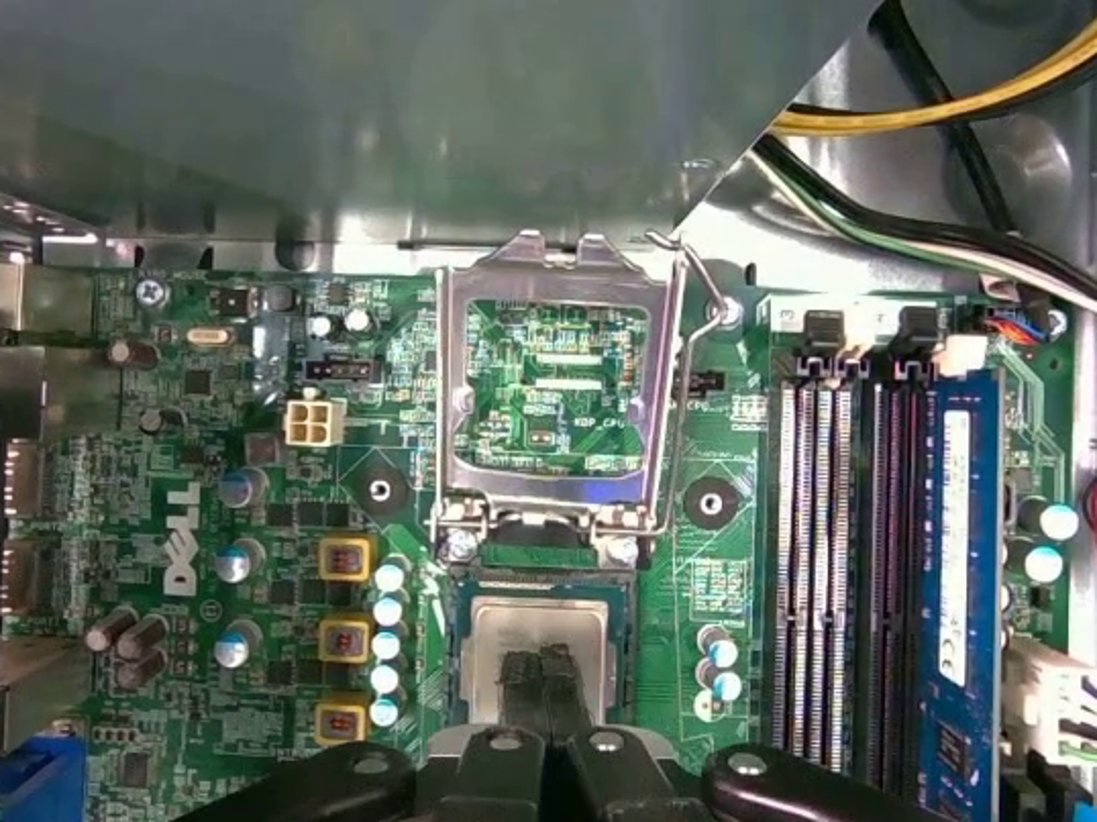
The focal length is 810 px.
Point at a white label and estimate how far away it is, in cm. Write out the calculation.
Position in the image: (953, 602)
Edges: (952, 680), (957, 410)
Apparent size = √((957 - 952)² + (680 - 410)²) = 270 px
Actual size ≈ 5.3 cm
Depth = focal length × actual size / apparent size = 810 × 5.3 / 270 = 15.9 cm
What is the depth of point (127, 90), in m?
0.097
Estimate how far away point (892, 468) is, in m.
0.174
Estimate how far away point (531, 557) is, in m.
0.183
